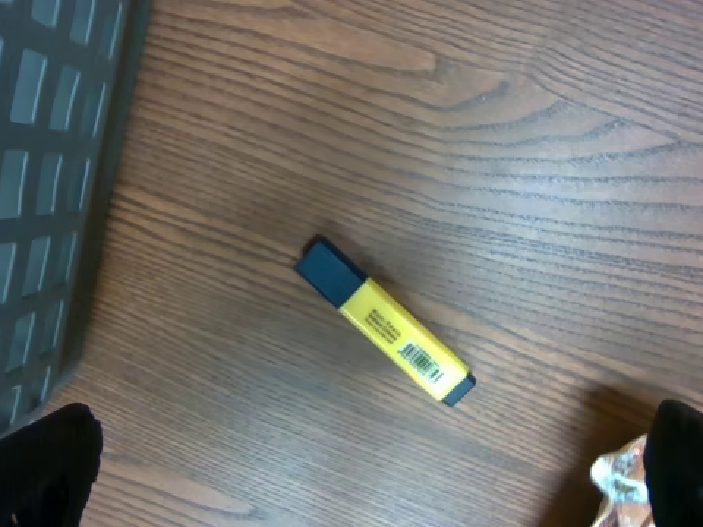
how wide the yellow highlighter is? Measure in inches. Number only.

1.0

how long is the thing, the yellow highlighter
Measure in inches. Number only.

4.5

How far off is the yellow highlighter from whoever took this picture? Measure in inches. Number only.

9.9

